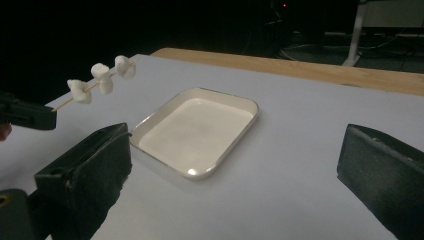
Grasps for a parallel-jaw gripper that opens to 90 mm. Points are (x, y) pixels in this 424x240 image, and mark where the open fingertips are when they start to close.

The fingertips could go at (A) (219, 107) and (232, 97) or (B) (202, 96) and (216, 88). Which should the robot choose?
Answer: A

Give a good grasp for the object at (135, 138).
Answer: [[222, 113], [262, 100]]

